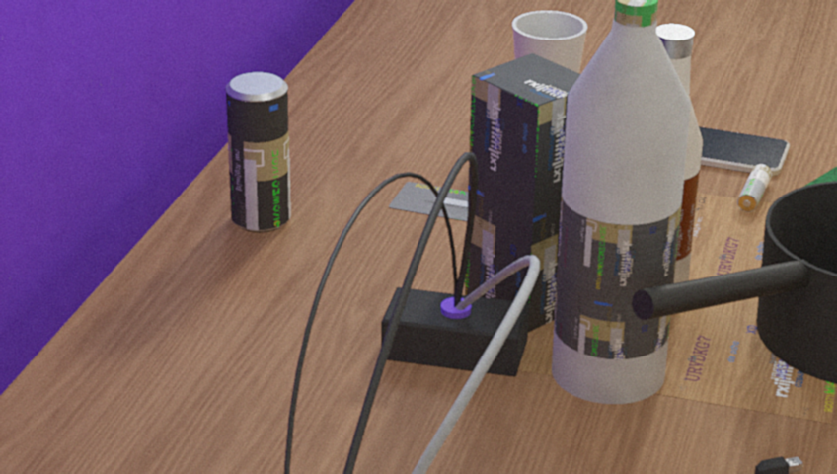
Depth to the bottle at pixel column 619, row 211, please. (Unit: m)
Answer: 1.31
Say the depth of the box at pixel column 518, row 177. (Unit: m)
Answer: 1.42
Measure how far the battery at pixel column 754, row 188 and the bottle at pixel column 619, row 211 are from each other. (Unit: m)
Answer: 0.39
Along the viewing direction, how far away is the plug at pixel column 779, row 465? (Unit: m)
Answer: 1.30
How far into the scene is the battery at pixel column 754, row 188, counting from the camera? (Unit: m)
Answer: 1.66
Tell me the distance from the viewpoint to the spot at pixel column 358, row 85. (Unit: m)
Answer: 1.89
